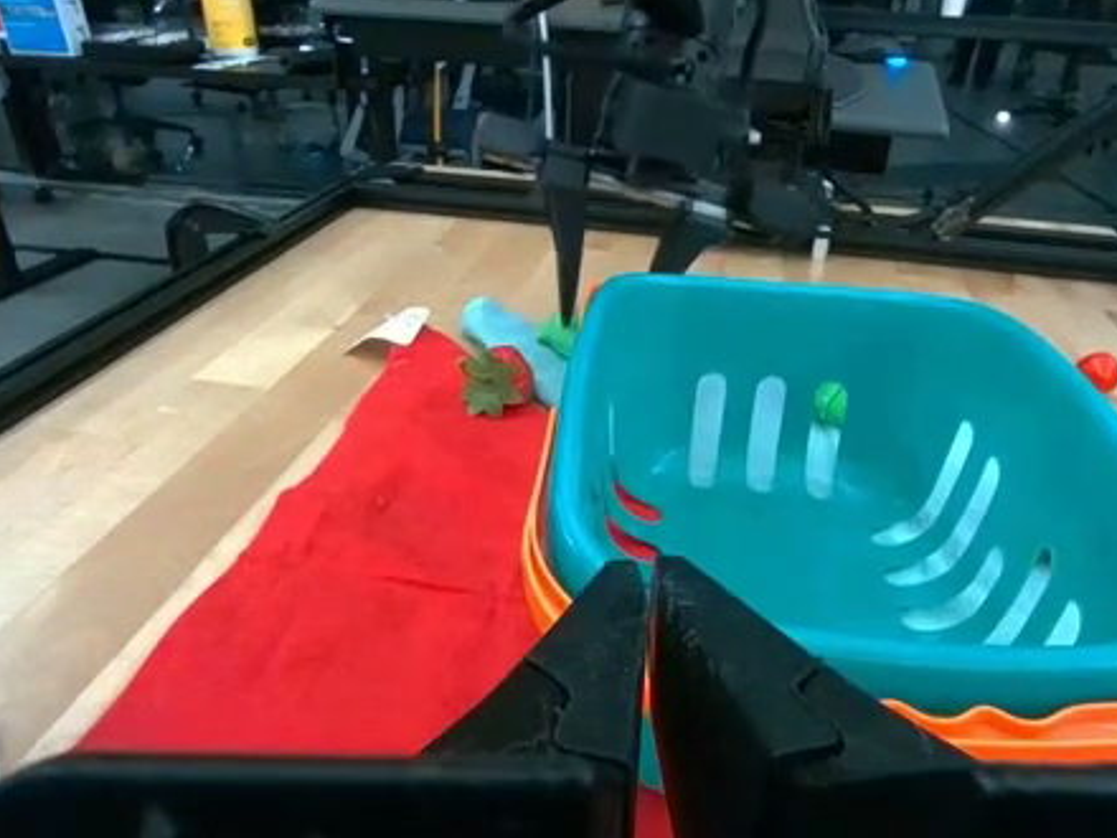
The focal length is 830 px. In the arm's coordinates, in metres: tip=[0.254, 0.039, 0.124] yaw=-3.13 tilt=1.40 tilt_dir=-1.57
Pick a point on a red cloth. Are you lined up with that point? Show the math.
Red cloth: at (356, 631)
Going straight down, the gripper lands: below the picture
Error right in the picture ≈ -0.077 m
Error up in the picture ≈ 0.130 m
Picture right, in the arm's axes = (cos(yaw), sin(yaw)) = (cos(-3.13), sin(-3.13)) = (-1.000, -0.012)
Picture up, in the arm's axes = (-sin(yaw), cos(yaw)) = (0.012, -1.000)
Move = error right × picture right + error up × picture up = -0.077 × (-1.000, -0.012) + 0.130 × (0.012, -1.000) = (0.079, -0.129) m
Target = tip + move = (0.254, 0.039) + (0.079, -0.129) = (0.333, -0.090) m
Distance to move = √(0.079² + (-0.129)²) = 0.151 m
Lined up (within 0.02 m)? 0.151 ≥ 0.02, so no
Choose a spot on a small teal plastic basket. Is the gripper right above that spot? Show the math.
Small teal plastic basket: at (950, 534)
Going straight down, the gripper lands: below the picture
Error right in the picture ≈ 0.144 m
Error up in the picture ≈ 0.176 m
Picture right, in the arm's axes = (cos(yaw), sin(yaw)) = (cos(-3.13), sin(-3.13)) = (-1.000, -0.012)
Picture up, in the arm's axes = (-sin(yaw), cos(yaw)) = (0.012, -1.000)
Move = error right × picture right + error up × picture up = 0.144 × (-1.000, -0.012) + 0.176 × (0.012, -1.000) = (-0.142, -0.178) m
Target = tip + move = (0.254, 0.039) + (-0.142, -0.178) = (0.112, -0.139) m
Distance to move = √((-0.142)² + (-0.178)²) = 0.228 m
Lined up (within 0.02 m)? 0.228 ≥ 0.02, so no
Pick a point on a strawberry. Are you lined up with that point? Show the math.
Strawberry: at (498, 389)
Going straight down, the gripper lands: below the picture
Error right in the picture ≈ -0.042 m
Error up in the picture ≈ 0.292 m
Picture right, in the arm's axes = (cos(yaw), sin(yaw)) = (cos(-3.13), sin(-3.13)) = (-1.000, -0.012)
Picture up, in the arm's axes = (-sin(yaw), cos(yaw)) = (0.012, -1.000)
Move = error right × picture right + error up × picture up = -0.042 × (-1.000, -0.012) + 0.292 × (0.012, -1.000) = (0.046, -0.291) m
Target = tip + move = (0.254, 0.039) + (0.046, -0.291) = (0.300, -0.252) m
Distance to move = √(0.046² + (-0.291)²) = 0.295 m
Lined up (within 0.02 m)? 0.295 ≥ 0.02, so no
